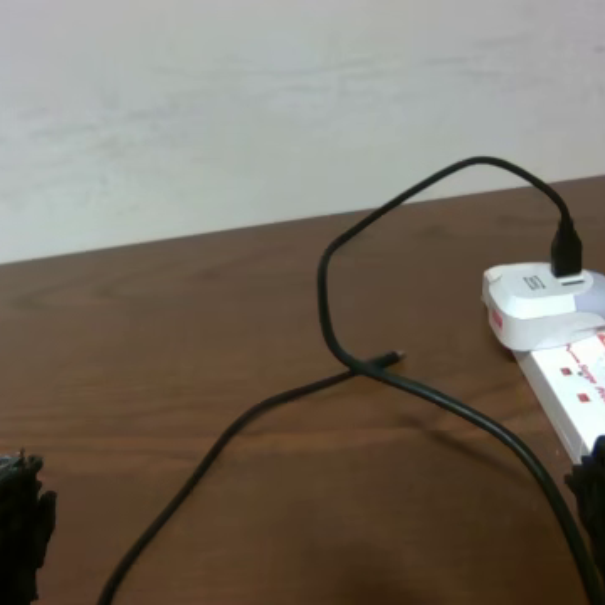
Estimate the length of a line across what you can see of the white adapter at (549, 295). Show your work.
True size ≈ 5.2 cm
Opposite edges: (546, 262), (554, 344)
Apparent size = sqrt((554 - 546)^2 + (344 - 262)^2) = 82 px
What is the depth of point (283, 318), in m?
0.451
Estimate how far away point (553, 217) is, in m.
0.522
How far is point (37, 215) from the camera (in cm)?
62.2
